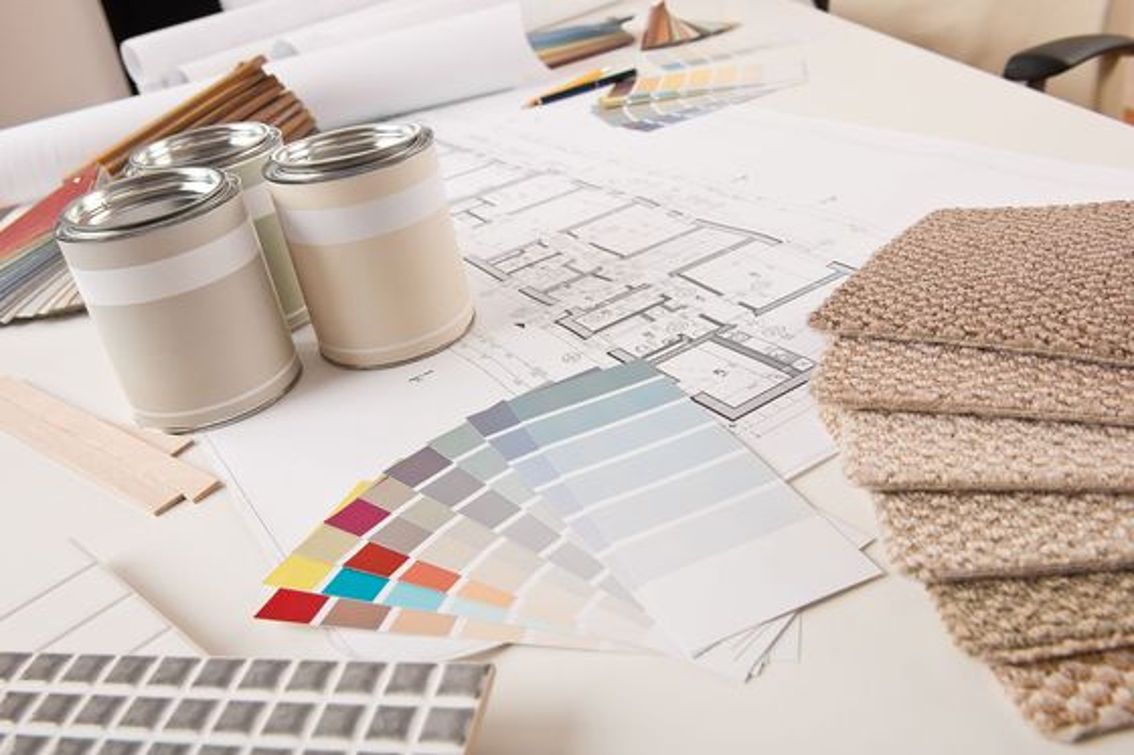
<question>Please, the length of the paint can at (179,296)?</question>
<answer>I'd say 128 mm.</answer>
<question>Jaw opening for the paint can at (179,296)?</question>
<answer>Somewhere near 87 mm.</answer>
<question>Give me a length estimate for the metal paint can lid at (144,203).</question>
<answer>93 mm or so.</answer>
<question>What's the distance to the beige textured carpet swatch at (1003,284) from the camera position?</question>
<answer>The camera is 608 mm from the beige textured carpet swatch at (1003,284).</answer>
